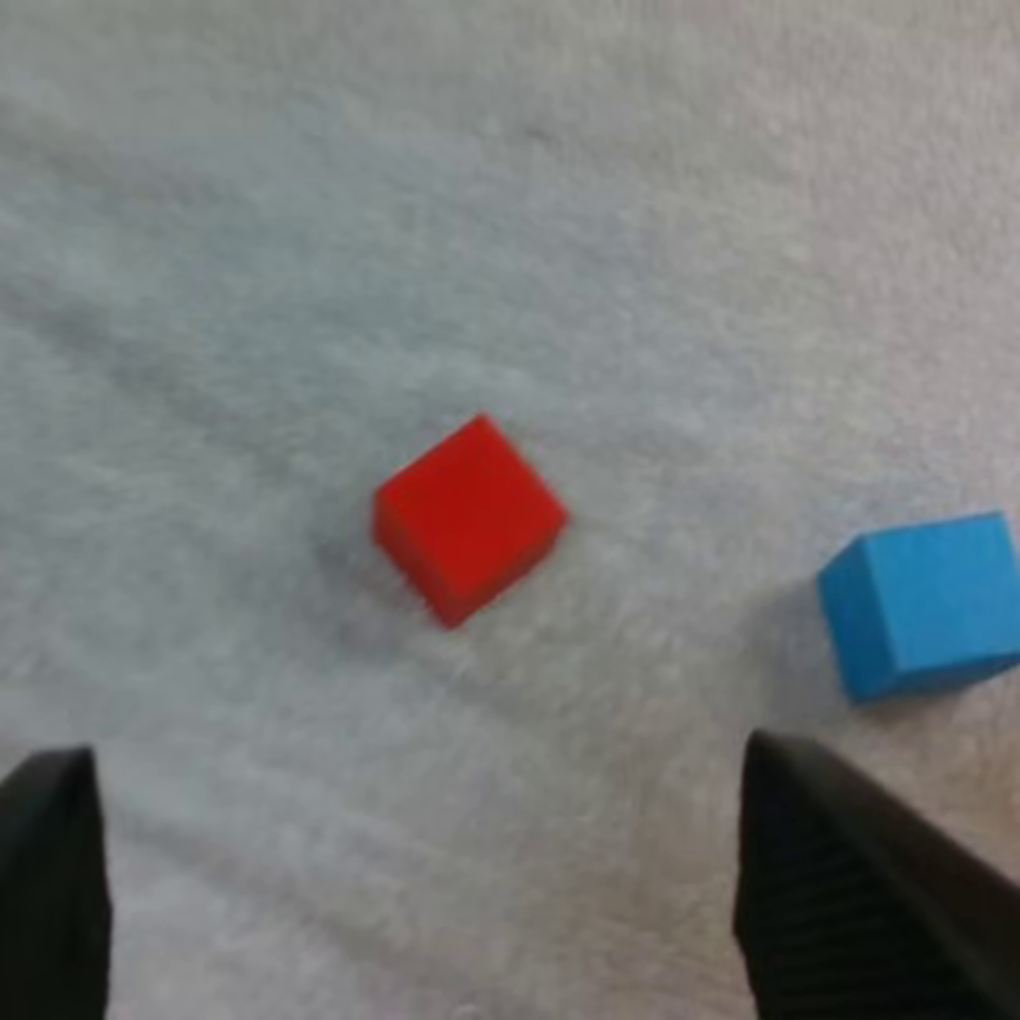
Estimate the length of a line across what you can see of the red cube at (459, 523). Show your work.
Real span ≈ 4.8 cm
Edge pixels: (400, 571), (530, 468)
Apparent span = √((530 − 400)² + (571 − 468)²) = 166 px
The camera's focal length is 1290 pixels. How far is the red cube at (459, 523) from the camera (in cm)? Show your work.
Depth = focal length × real span / apparent span = 1290 × 4.8 / 166 = 37.3 cm
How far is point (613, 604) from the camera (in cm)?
38.3
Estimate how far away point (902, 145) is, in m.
0.435
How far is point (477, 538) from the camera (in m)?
0.351
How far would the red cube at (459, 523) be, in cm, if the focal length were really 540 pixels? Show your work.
Depth = focal length × real span / apparent span = 540 × 4.8 / 166 = 15.6 cm
